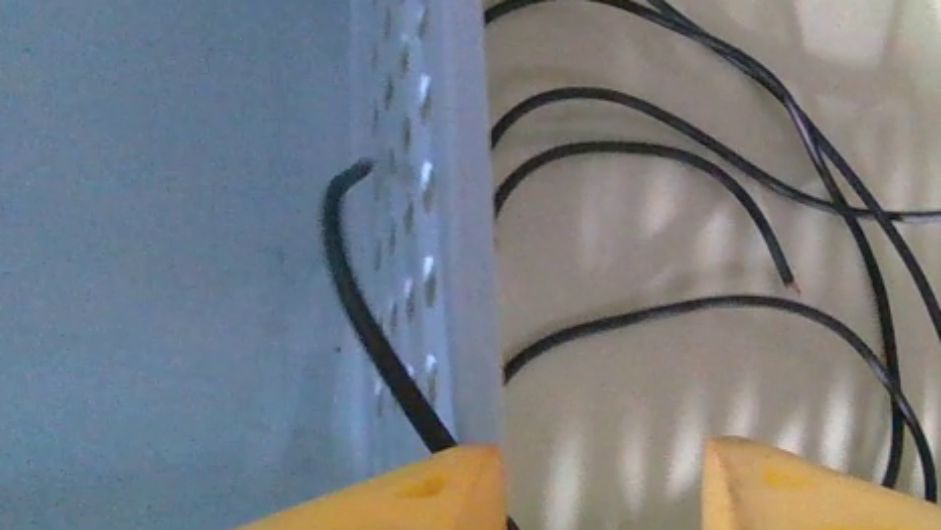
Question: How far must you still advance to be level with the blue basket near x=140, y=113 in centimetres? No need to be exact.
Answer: 9 centimeters

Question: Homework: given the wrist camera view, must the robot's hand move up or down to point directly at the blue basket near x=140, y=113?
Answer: Up

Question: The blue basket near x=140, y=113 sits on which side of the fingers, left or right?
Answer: Left

